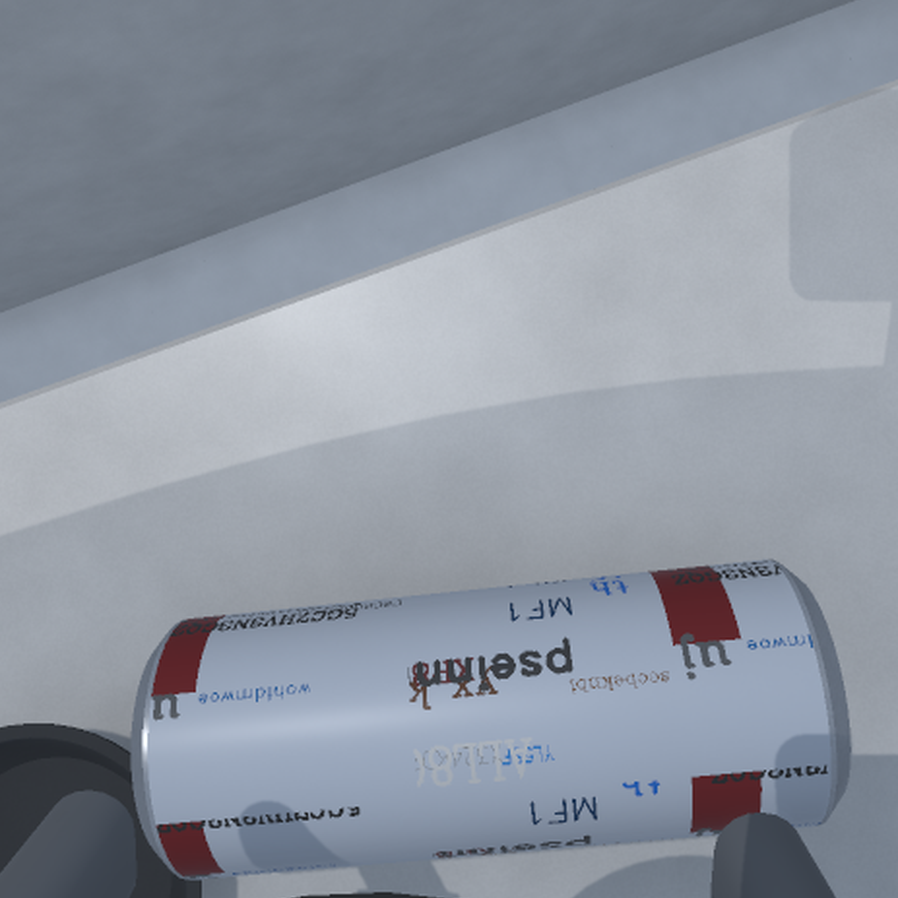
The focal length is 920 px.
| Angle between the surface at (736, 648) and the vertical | 60° |
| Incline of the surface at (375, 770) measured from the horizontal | 3° |
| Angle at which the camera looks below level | 85° |
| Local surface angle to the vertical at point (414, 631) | 36° |
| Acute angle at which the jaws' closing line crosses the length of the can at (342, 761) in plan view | 8° |
